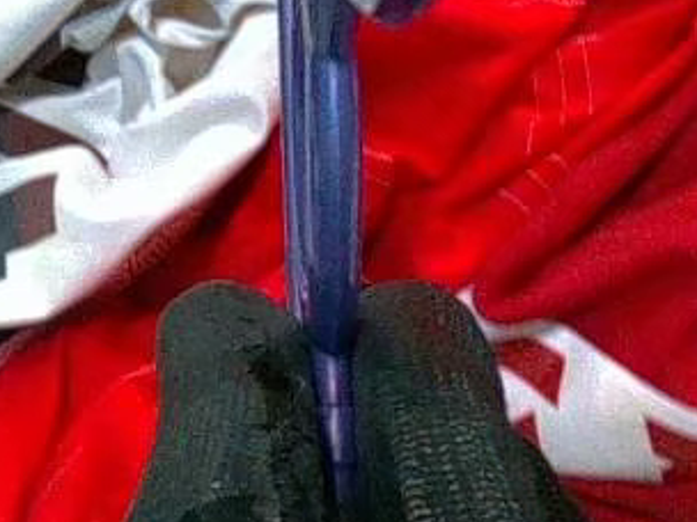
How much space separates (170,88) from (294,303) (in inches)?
8.64

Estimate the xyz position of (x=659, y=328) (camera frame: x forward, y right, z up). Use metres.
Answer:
(0.201, 0.064, -0.014)

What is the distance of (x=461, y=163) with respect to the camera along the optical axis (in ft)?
0.81

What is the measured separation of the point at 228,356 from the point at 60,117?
0.27 metres

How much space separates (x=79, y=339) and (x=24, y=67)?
107 millimetres

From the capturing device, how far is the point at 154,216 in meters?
0.27

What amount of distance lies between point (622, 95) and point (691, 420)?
86mm

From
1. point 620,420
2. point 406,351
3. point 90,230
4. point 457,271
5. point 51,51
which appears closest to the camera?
point 406,351

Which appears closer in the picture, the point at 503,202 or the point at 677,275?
the point at 677,275

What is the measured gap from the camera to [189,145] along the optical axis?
0.926 feet

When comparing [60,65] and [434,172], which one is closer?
[434,172]

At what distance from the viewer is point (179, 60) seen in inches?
11.73

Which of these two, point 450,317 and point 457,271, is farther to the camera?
point 457,271

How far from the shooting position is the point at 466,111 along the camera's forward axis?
0.838 feet

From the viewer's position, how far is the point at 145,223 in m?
0.27

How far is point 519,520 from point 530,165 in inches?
7.29

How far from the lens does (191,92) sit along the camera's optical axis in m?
0.28

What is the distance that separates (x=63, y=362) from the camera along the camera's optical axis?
272mm

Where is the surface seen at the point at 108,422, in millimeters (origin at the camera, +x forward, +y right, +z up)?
(243, -64, -43)

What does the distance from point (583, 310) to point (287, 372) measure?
140mm

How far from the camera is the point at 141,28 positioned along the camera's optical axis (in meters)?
0.29

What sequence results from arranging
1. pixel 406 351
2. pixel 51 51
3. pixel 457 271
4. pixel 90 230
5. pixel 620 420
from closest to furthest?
pixel 406 351 → pixel 620 420 → pixel 457 271 → pixel 90 230 → pixel 51 51

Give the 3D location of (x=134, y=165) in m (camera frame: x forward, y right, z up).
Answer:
(0.288, -0.068, 0.030)
